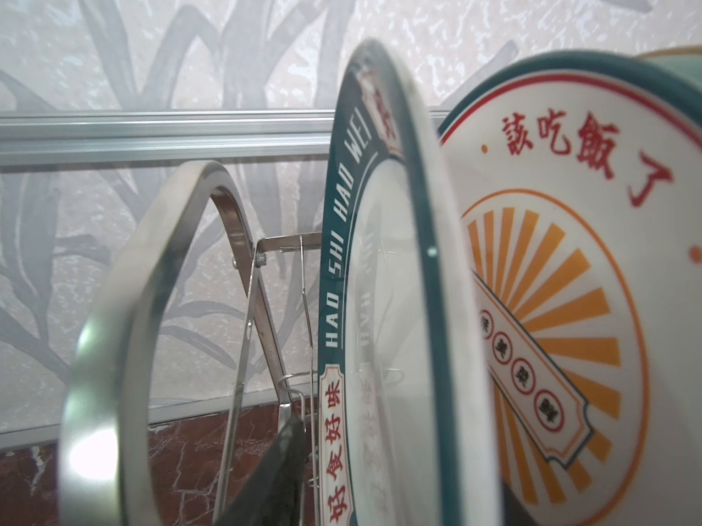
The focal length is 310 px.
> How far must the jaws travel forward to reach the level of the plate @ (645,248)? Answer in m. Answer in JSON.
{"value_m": 0.007}
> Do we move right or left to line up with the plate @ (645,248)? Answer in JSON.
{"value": "right"}
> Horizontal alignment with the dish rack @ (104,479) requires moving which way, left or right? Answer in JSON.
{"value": "left"}
